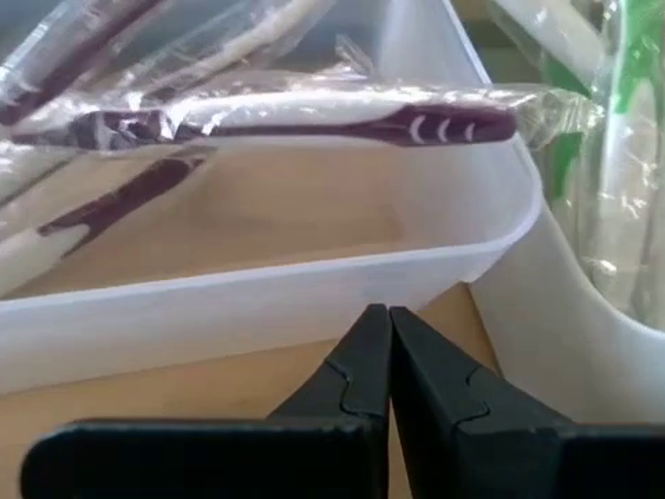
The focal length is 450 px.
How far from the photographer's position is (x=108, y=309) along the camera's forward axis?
0.10 m

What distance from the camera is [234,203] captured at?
16.1 cm

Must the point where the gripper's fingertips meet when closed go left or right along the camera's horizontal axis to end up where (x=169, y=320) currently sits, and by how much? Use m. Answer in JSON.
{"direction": "left", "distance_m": 0.051}

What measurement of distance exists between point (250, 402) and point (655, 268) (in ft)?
0.39

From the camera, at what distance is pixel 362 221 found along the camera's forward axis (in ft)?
0.54

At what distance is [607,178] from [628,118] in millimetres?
20

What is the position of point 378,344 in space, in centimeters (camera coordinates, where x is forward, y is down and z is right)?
(8.2, 1.7, 0.9)

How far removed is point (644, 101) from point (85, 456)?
0.15 meters

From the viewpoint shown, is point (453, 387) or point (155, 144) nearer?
point (453, 387)

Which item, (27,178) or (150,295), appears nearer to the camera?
(150,295)

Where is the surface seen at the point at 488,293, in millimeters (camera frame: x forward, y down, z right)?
(146, 14, 51)

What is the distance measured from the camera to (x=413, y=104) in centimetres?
10.9

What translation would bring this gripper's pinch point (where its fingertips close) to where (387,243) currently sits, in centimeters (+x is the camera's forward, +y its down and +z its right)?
(5.2, -2.2, 0.7)

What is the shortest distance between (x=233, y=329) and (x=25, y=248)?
0.07 m

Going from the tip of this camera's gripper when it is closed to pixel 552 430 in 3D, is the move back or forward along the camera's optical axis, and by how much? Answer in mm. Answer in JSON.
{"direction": "back", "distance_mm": 73}

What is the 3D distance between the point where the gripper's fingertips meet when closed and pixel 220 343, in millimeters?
47

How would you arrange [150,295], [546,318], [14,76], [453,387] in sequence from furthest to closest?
[14,76] > [546,318] > [150,295] > [453,387]

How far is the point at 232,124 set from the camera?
0.377 ft

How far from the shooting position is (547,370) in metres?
0.12

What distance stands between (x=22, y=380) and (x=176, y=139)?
0.08 m

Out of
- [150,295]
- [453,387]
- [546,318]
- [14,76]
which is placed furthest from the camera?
[14,76]

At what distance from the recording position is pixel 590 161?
0.398 feet

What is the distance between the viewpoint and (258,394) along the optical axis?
0.440 feet

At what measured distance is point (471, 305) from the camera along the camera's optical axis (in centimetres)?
15.5

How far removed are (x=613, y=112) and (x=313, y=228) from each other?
0.321 ft

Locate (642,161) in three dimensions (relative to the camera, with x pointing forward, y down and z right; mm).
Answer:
(120, -24, 85)

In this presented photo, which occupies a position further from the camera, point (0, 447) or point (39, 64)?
point (39, 64)
